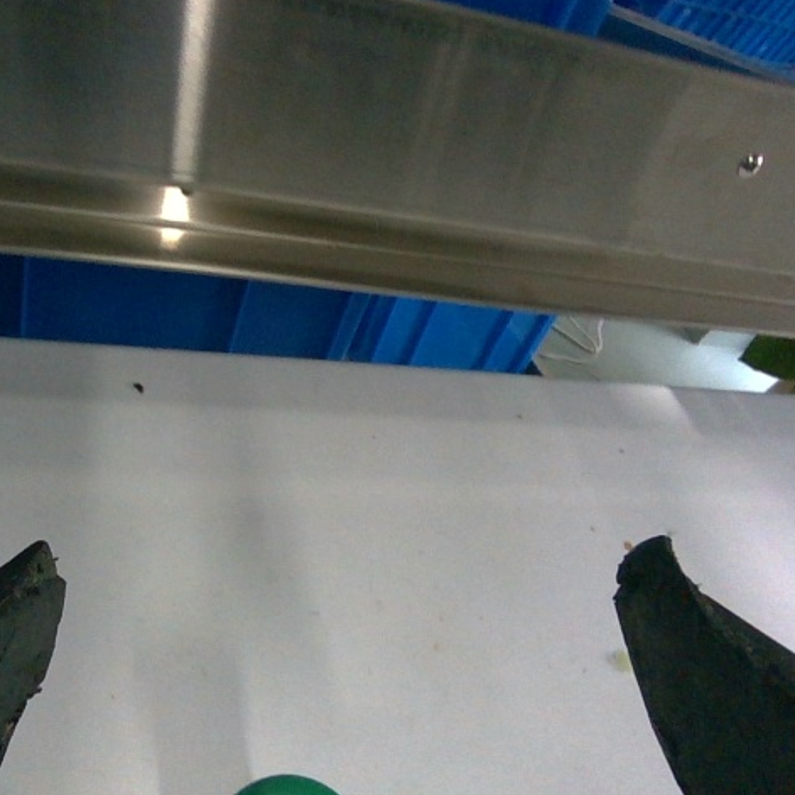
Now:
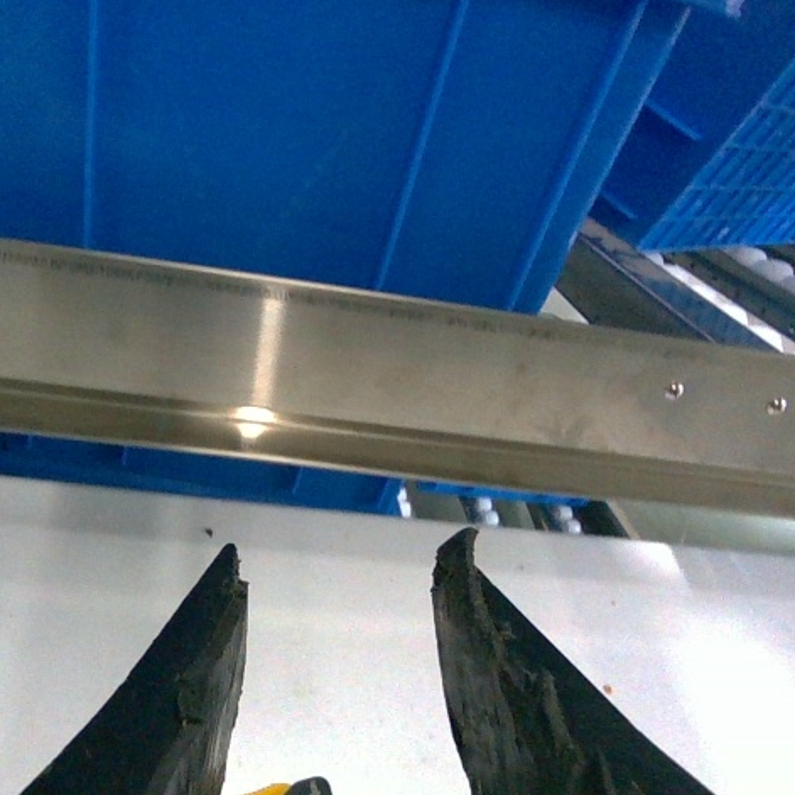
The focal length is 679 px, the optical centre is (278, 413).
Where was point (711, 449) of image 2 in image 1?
[771, 249]
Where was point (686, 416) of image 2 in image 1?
[754, 202]
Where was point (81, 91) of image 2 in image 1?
out of view
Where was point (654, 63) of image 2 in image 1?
out of view
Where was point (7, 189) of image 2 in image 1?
out of view
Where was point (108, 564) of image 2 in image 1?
[4, 434]
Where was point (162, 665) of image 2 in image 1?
on the gripper
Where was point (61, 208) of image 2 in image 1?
out of view
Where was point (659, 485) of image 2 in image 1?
[699, 300]
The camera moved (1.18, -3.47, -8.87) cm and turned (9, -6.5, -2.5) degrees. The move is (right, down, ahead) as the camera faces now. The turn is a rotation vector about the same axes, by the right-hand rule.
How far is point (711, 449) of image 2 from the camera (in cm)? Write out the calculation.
Match in image 1: (771, 249)
Lens distortion: small
Corrected for the turn = (771, 249) rotated by (-9, 6.5, 2.5) degrees = (891, 373)
Shift in x = 891 − 711 = 180 px
Pixels from centre = 891 − 278 = 613 px
Depth = (focal length × move right − pixels from centre × move ahead) ÷ shift = (679 × 1.18 − 613 × (-8.87)) ÷ 180 = (801.22 − (-5437.31)) ÷ 180 = 6238.53 ÷ 180 = 34.7 cm
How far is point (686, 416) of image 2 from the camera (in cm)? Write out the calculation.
Match in image 1: (754, 202)
Lens distortion: small
Corrected for the turn = (754, 202) rotated by (-9, 6.5, 2.5) degrees = (867, 324)
Shift in x = 867 − 686 = 181 px
Pixels from centre = 867 − 278 = 589 px
Depth = (focal length × move right − pixels from centre × move ahead) ÷ shift = (679 × 1.18 − 589 × (-8.87)) ÷ 181 = (801.22 − (-5224.43)) ÷ 181 = 6025.65 ÷ 181 = 33.3 cm
